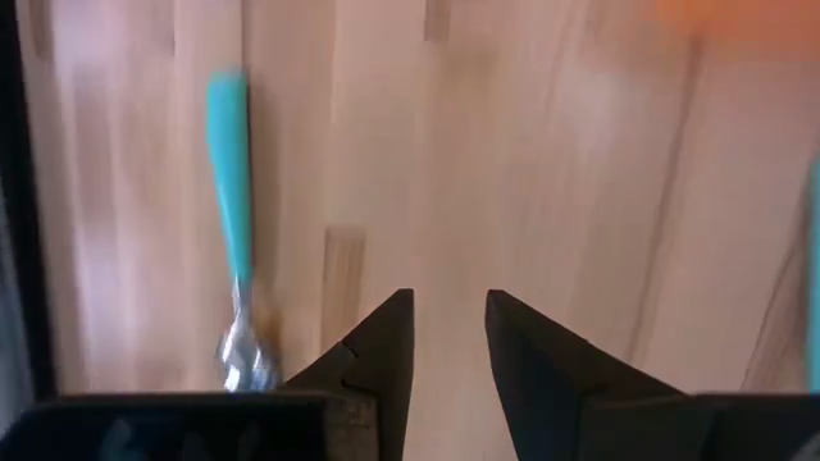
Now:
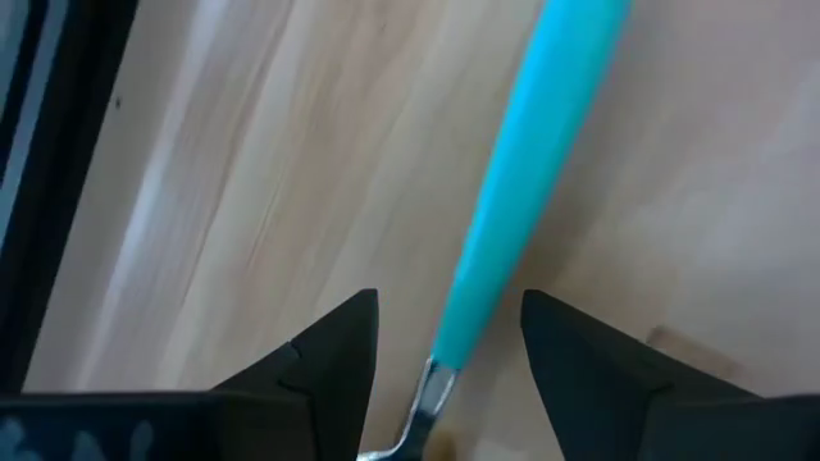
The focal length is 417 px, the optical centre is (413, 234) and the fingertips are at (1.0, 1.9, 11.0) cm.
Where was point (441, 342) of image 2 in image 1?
[235, 266]
